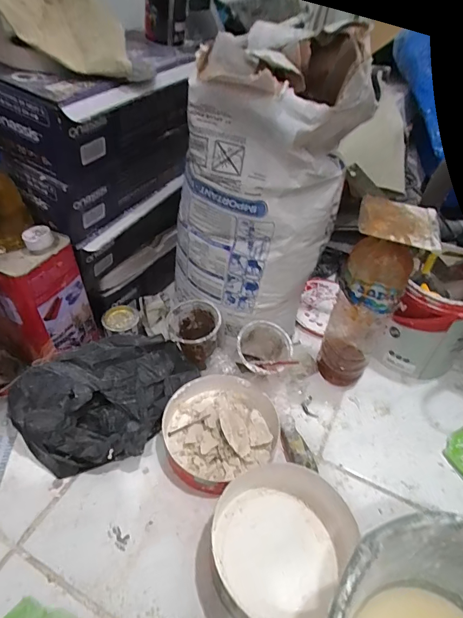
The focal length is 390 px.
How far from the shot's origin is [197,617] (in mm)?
445

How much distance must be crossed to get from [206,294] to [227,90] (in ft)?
1.045

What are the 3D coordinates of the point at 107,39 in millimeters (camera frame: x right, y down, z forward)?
(-162, -354, 505)

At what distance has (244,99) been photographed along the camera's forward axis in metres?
0.448

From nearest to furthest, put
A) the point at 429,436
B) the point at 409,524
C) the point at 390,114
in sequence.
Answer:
the point at 409,524 < the point at 429,436 < the point at 390,114

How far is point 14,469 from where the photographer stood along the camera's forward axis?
0.559 m

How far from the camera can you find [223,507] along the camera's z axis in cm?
52.5

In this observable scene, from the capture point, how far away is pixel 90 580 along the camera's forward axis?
467mm

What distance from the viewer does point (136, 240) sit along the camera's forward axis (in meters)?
0.736

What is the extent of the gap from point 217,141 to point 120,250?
29.3 cm

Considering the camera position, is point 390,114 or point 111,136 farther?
point 390,114

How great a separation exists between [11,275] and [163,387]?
11.35 inches

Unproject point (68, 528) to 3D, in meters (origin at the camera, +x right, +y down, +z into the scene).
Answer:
(-0.215, 0.290, 0.508)

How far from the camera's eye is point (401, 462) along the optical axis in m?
0.601

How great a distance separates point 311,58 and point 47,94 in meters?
0.322

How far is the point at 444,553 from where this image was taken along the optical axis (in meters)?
0.401

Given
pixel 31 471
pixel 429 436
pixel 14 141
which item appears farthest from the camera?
pixel 429 436

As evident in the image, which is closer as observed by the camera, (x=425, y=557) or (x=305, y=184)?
(x=425, y=557)

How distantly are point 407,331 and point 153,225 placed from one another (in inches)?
20.06

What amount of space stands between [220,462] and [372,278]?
344 mm

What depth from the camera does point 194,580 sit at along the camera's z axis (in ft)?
1.549

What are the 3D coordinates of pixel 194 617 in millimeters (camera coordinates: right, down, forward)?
(-42, 356, 445)

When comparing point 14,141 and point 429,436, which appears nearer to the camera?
point 14,141
